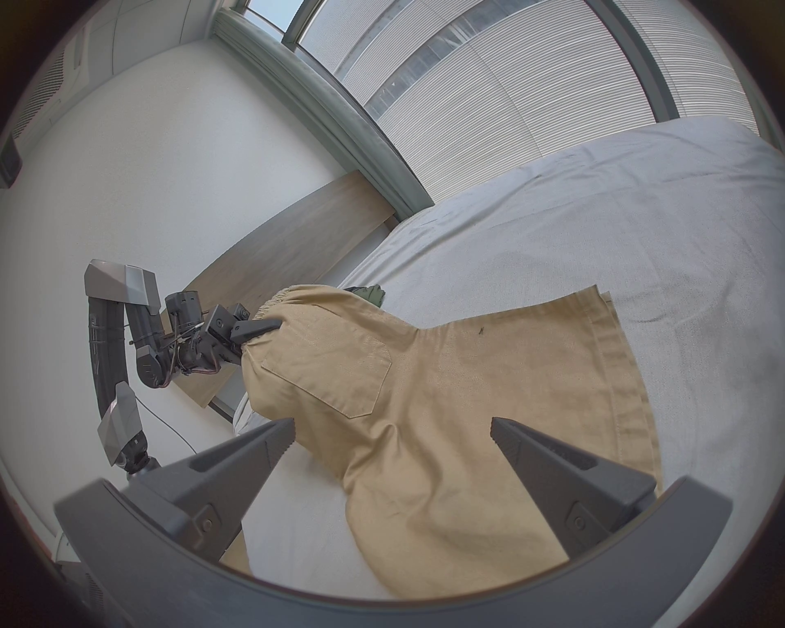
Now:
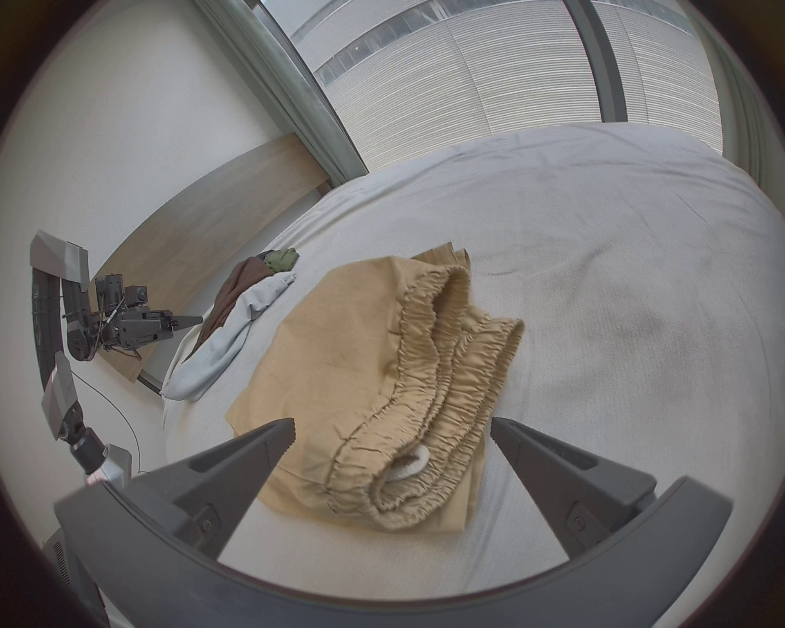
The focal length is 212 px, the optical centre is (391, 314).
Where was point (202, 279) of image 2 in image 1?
hidden
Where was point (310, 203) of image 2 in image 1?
[380, 238]
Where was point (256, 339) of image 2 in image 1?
hidden
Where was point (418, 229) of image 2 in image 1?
[532, 265]
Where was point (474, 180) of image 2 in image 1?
[571, 204]
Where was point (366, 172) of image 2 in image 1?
[431, 203]
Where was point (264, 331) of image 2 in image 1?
hidden
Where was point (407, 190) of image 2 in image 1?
[494, 219]
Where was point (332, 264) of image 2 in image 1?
[433, 304]
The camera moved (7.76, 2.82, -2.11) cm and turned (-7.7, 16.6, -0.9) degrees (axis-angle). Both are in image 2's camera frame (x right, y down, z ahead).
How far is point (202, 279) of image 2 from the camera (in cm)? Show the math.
In image 1: hidden, so can't triangulate
Depth by eye ≈ 71.0 cm
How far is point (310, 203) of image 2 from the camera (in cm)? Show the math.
In image 1: (380, 238)
Lens distortion: too large to triangulate
Depth by eye ≈ 116.7 cm
